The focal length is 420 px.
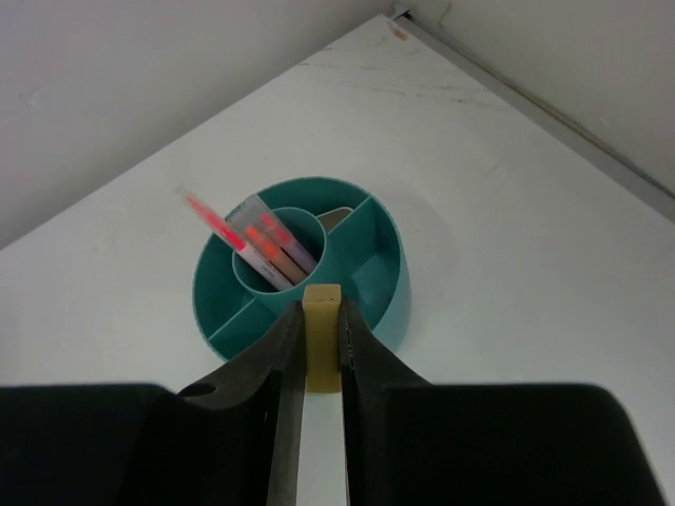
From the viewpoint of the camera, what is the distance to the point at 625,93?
0.331 meters

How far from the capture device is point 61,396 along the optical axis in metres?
0.034

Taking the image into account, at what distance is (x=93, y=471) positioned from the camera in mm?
30

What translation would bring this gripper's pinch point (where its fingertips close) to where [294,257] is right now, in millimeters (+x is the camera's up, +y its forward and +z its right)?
(18, 132, -25)

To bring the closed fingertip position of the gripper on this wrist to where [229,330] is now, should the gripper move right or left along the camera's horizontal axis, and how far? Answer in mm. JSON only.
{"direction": "left", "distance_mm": 67}

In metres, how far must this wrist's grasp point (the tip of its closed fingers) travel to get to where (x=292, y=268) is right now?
0.134

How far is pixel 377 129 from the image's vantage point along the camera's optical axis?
44.5 cm

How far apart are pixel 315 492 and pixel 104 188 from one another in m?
0.436

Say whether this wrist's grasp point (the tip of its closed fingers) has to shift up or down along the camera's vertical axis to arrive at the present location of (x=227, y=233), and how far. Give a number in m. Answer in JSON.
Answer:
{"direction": "up", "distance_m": 0.033}

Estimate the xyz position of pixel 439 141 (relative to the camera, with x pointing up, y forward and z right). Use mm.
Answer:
(114, 416, 100)

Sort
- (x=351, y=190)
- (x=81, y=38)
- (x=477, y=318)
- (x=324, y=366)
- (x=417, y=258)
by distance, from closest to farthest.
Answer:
1. (x=324, y=366)
2. (x=351, y=190)
3. (x=477, y=318)
4. (x=417, y=258)
5. (x=81, y=38)

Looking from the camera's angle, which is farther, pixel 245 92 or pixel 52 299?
pixel 245 92

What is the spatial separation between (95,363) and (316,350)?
0.352 metres

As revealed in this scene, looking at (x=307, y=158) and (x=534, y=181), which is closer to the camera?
(x=534, y=181)

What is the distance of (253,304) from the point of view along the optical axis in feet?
0.895

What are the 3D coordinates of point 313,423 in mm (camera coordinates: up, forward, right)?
(-128, 318, -20)

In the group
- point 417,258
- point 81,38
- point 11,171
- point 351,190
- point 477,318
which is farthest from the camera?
point 11,171

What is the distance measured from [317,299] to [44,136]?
50.4cm

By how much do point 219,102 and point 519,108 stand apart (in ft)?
1.212

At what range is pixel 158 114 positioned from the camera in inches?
20.64

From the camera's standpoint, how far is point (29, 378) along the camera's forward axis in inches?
16.03

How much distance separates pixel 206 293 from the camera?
11.65 inches

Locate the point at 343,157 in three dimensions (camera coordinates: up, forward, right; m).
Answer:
(0.103, 0.438, 0.004)

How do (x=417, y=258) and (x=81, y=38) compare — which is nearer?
(x=417, y=258)

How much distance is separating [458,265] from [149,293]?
0.989ft

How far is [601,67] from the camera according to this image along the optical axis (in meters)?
0.338

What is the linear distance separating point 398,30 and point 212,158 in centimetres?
27.9
